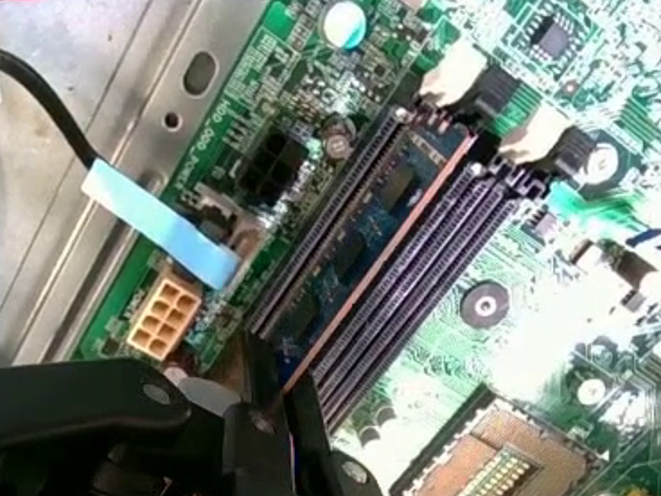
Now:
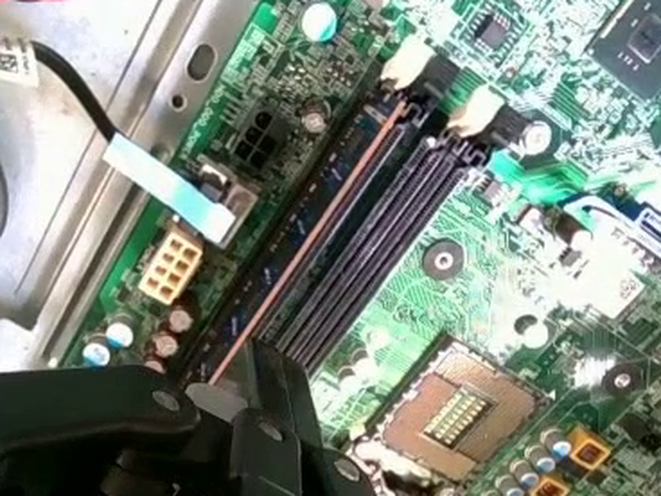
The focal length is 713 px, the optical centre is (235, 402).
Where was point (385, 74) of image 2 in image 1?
[425, 88]
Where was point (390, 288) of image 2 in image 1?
[422, 338]
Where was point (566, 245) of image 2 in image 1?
[630, 287]
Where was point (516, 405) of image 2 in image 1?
[565, 468]
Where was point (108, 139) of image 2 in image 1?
[88, 166]
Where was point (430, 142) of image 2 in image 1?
[475, 170]
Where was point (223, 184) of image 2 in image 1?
[227, 219]
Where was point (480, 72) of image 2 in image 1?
[535, 86]
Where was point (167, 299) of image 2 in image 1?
[160, 354]
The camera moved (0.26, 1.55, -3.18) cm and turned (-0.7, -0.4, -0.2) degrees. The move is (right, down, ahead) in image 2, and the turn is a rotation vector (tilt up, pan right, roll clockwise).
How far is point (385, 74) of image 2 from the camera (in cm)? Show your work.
Match in image 1: (425, 88)
Lens distortion: small
Corrected for the turn = (425, 88) rotated by (0.7, 0.4, 0.2) degrees = (433, 78)
Shift in x = 433 − 385 = 48 px
Pixels from centre = 433 − 235 = 198 px
Depth = (focal length × move right − pixels from centre × move ahead) ÷ shift = (713 × 0.26 − 198 × (-3.18)) ÷ 48 = (185.38 − (-629.64)) ÷ 48 = 815.02 ÷ 48 = 17.0 cm
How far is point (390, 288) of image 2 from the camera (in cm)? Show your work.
Match in image 1: (422, 338)
Lens distortion: small
Corrected for the turn = (422, 338) rotated by (0.7, 0.4, 0.2) degrees = (428, 330)
Shift in y = 330 − 288 = 42 px
Pixels from centre = 330 − 402 = -72 px
Depth = (focal length × move down − pixels from centre × move ahead) ÷ shift = (713 × 1.55 − (-72) × (-3.18)) ÷ 42 = (1105.15 − 228.96) ÷ 42 = 876.19 ÷ 42 = 20.9 cm
